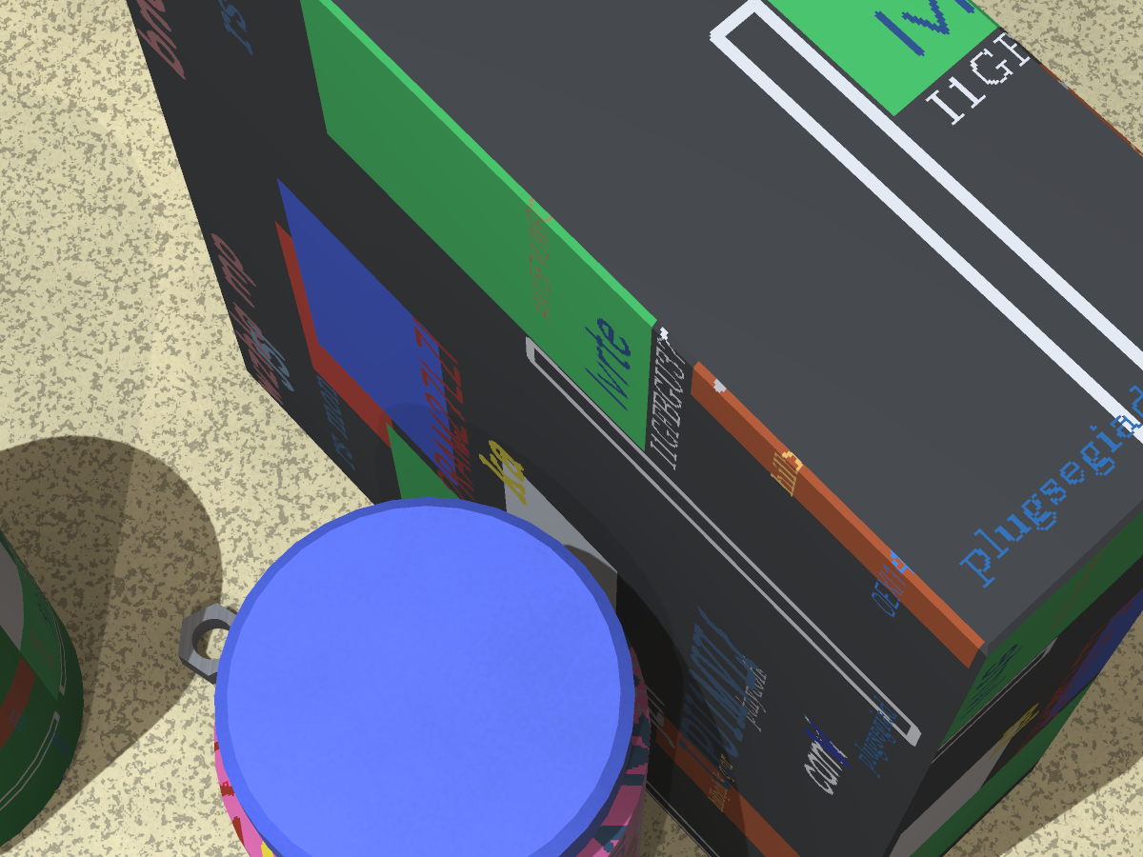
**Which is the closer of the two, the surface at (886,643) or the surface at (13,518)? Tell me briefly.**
the surface at (886,643)

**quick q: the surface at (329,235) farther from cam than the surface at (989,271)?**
Yep

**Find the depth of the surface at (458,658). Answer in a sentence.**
It's about 14.0 inches away.

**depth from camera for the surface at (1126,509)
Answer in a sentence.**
It's 11.3 inches away.

